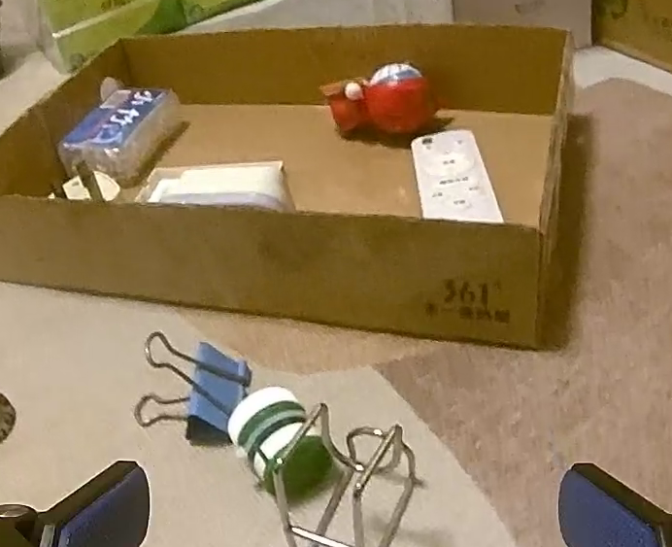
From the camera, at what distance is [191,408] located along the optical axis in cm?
29.1

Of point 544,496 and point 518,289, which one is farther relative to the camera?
point 518,289

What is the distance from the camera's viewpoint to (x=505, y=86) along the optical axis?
0.46 m

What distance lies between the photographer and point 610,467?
0.855 feet

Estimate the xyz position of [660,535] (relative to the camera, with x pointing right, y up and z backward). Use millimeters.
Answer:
(43, -35, -86)

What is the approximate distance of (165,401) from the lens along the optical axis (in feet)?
1.05

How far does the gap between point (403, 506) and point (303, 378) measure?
81 mm

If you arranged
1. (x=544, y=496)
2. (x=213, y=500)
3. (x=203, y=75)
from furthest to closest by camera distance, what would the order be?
(x=203, y=75) → (x=213, y=500) → (x=544, y=496)

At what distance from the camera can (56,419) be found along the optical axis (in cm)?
32.3

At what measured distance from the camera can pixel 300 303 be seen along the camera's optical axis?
33.7cm

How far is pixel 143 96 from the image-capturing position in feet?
1.64

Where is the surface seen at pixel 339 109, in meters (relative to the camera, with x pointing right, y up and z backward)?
(0.002, 0.105, -0.457)

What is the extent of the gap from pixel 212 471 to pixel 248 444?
31 mm

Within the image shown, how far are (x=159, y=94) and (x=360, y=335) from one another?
0.26m

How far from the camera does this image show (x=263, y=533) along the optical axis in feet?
0.86

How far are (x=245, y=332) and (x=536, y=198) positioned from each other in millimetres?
176

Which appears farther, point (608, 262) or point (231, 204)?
point (608, 262)

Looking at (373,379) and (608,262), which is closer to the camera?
(373,379)

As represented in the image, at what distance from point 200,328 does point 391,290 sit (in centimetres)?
10.2

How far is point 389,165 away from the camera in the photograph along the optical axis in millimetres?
440

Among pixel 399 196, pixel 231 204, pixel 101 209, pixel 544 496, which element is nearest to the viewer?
pixel 544 496

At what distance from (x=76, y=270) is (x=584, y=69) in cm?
38.7

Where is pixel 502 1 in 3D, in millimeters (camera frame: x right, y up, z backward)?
(118, 195, -485)
